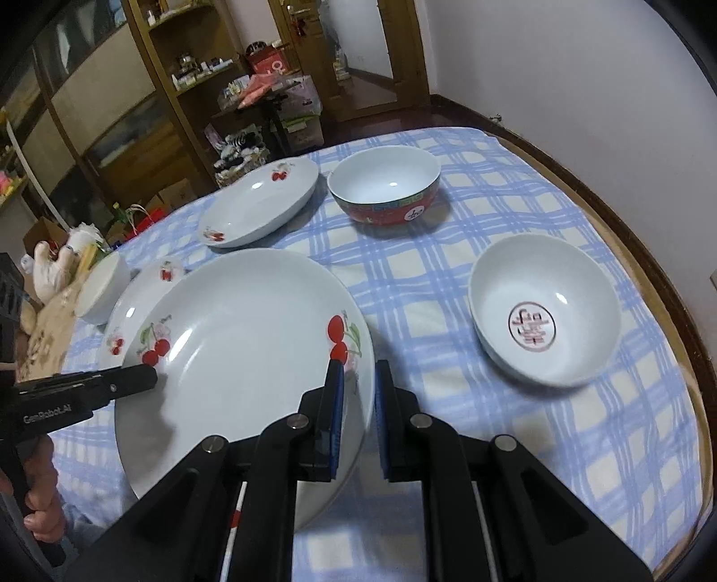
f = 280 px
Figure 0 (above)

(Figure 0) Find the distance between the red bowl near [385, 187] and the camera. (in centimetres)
About 28.6 cm
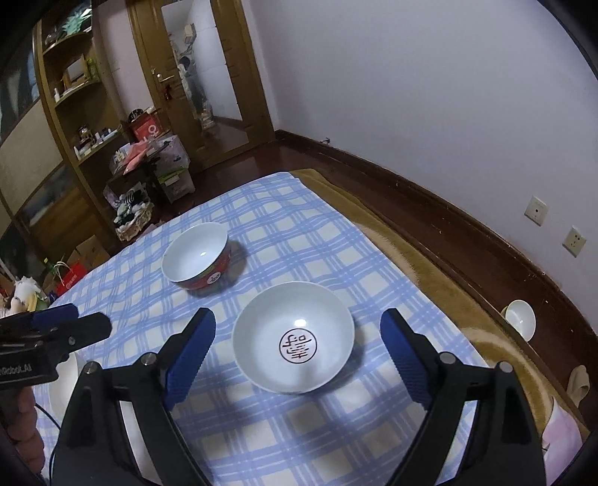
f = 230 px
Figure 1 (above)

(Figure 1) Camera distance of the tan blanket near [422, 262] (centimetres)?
About 29.4 cm
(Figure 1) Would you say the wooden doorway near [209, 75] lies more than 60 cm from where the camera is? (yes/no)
Yes
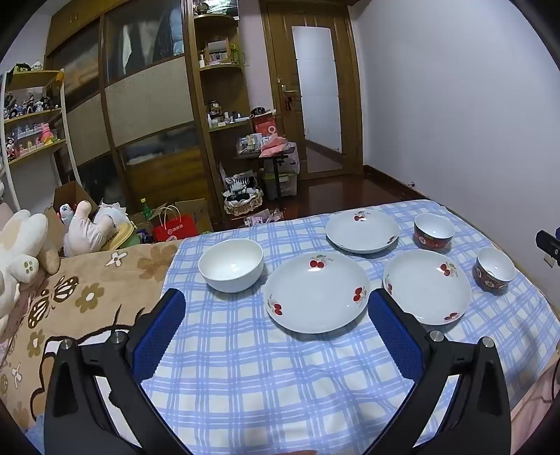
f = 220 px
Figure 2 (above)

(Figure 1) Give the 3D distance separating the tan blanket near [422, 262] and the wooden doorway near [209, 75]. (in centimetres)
About 205.1 cm
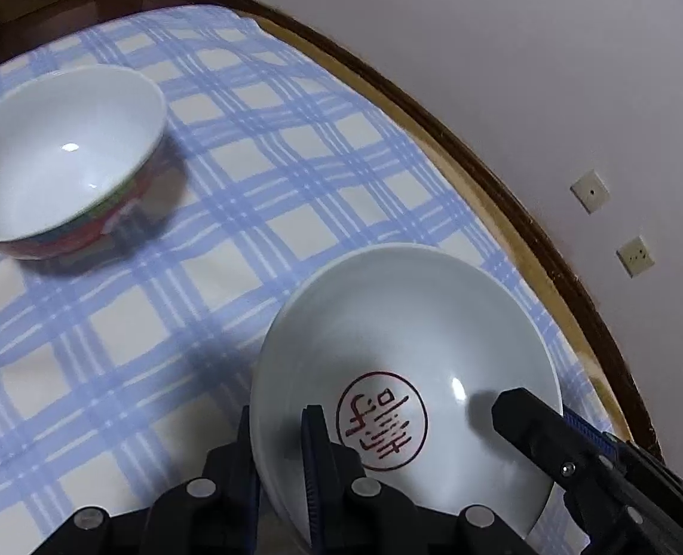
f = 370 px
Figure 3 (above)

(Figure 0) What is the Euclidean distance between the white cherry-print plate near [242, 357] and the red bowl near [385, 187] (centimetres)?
About 22.5 cm
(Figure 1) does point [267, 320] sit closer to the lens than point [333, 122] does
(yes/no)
Yes
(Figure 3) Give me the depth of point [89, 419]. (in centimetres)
About 11.4 cm
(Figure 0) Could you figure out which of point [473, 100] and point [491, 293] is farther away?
Point [473, 100]
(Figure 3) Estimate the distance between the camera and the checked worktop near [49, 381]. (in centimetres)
About 11.2 cm
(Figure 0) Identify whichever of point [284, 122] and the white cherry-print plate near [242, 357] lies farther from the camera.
Point [284, 122]
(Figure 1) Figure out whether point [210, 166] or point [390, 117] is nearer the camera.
Point [390, 117]
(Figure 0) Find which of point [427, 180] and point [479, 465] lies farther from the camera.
Point [427, 180]
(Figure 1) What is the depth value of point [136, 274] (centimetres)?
About 37.3 cm
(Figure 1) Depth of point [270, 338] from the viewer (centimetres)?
About 23.8 cm
